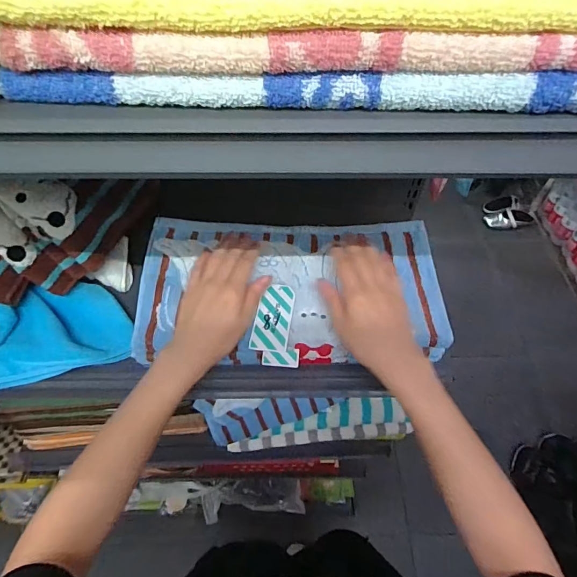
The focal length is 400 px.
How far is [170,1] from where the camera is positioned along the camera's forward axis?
17.5 centimetres

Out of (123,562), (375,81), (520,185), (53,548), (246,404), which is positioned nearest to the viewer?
(375,81)

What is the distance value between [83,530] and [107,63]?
1.116ft

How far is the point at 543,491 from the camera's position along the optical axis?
48.33 inches

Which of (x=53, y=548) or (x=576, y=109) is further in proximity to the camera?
(x=53, y=548)

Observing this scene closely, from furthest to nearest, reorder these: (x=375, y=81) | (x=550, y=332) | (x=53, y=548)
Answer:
(x=550, y=332) > (x=53, y=548) > (x=375, y=81)

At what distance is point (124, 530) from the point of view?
1065 millimetres

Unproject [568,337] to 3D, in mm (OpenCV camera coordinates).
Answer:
(1155, 201, 1667)

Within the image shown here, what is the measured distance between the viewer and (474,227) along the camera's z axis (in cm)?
198.1

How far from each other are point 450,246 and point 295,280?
179.2cm

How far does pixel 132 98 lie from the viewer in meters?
0.21

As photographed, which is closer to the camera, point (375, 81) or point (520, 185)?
point (375, 81)

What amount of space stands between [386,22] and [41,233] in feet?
1.35

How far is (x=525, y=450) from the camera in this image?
1327 millimetres

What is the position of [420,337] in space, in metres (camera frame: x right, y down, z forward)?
(0.144, 0.053, 0.440)

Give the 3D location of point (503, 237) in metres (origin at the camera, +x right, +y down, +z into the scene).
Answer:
(1.048, -0.250, 1.967)

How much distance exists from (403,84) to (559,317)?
74.65 inches

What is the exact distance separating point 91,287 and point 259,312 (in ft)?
0.73

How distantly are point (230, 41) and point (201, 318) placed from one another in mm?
257

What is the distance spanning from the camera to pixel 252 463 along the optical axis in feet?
2.92

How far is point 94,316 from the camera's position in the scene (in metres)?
0.49

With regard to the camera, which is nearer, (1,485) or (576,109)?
(576,109)

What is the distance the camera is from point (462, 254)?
200.1 cm
